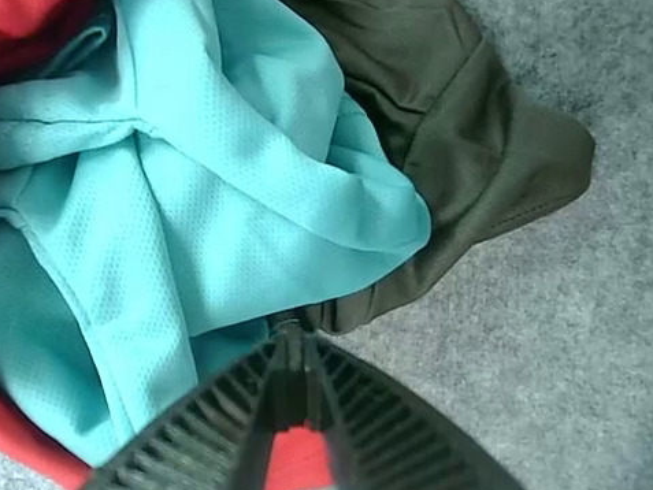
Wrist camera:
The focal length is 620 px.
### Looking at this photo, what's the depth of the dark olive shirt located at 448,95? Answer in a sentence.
Along the camera's viewing axis, the dark olive shirt located at 448,95 is 21.3 centimetres out.

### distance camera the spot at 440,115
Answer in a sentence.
The distance from the camera to the spot at 440,115 is 21.3 centimetres.

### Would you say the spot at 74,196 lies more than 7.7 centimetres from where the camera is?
yes

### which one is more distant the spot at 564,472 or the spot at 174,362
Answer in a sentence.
Between the spot at 564,472 and the spot at 174,362, the one lying at greater depth is the spot at 564,472.

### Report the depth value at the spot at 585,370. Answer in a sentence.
The range from the camera to the spot at 585,370 is 23.8 centimetres.

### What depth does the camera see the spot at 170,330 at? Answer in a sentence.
From the lens, the spot at 170,330 is about 16.2 centimetres away.

